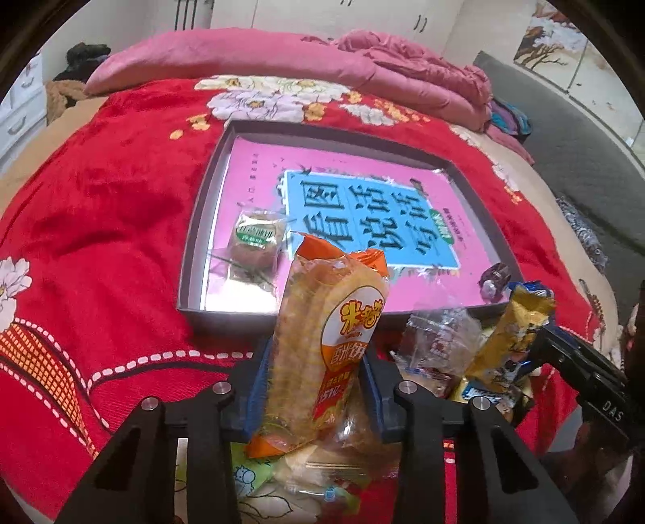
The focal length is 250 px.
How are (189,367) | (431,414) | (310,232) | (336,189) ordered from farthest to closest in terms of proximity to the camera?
(336,189)
(310,232)
(189,367)
(431,414)

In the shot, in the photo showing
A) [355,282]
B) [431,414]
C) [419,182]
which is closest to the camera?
[431,414]

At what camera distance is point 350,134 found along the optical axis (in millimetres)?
264

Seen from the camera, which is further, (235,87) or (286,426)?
(235,87)

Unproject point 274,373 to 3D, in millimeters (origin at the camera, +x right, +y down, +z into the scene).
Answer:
(-17, 37, 90)

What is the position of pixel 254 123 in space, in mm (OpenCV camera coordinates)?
(-71, -172, 235)

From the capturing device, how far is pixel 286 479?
0.090m

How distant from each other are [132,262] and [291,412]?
153mm

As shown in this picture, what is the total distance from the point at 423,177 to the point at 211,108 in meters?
0.314

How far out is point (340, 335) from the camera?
87 millimetres

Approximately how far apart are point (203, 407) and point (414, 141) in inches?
16.93

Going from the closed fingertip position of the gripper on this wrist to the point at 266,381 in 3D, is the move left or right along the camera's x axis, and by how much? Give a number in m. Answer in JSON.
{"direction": "left", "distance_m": 0.020}

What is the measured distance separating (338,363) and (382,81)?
0.708 m

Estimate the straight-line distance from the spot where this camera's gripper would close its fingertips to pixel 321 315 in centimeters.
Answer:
5.2

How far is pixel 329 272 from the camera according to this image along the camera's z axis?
0.278ft

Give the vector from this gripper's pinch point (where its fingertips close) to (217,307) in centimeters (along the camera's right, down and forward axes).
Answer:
(-6.3, -1.5, 1.6)

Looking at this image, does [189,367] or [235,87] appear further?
[235,87]

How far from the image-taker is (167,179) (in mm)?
186

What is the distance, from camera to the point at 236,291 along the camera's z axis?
15.5cm

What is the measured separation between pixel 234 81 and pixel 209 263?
42.9 centimetres

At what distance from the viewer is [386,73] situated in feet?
1.614

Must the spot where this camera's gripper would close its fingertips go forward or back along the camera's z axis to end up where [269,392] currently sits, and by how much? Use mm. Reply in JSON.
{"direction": "back", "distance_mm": 38}

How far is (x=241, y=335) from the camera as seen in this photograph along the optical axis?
0.444 feet

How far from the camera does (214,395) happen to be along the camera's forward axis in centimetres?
7.3

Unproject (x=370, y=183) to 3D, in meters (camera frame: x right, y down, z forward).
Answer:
(0.057, -0.101, 0.254)

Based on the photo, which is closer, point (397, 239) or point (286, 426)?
point (286, 426)

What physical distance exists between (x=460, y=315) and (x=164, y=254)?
20.0 centimetres
